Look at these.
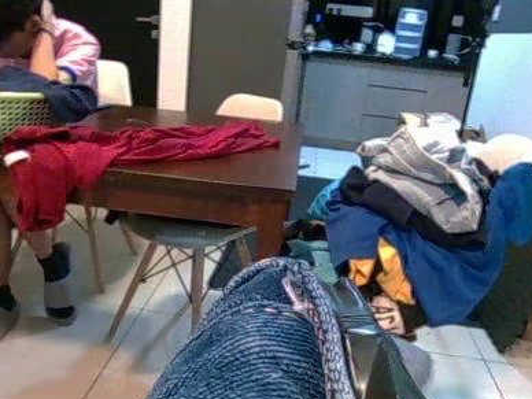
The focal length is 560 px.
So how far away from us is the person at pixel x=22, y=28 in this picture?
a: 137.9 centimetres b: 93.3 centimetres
a
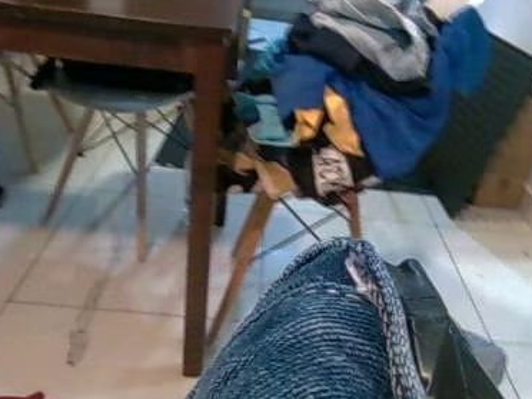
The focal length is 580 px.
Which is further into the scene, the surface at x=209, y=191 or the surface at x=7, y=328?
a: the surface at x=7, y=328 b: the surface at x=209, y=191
a
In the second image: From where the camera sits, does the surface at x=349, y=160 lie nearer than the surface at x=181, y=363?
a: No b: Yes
b
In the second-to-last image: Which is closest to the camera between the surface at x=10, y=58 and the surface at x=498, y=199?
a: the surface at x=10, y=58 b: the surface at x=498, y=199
b
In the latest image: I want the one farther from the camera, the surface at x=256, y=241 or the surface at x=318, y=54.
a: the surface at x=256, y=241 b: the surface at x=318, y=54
a
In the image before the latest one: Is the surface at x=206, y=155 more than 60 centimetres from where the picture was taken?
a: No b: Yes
b
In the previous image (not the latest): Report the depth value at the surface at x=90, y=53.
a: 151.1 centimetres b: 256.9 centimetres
a
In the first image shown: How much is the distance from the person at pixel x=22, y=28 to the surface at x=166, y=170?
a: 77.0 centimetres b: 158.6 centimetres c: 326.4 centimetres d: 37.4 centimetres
a
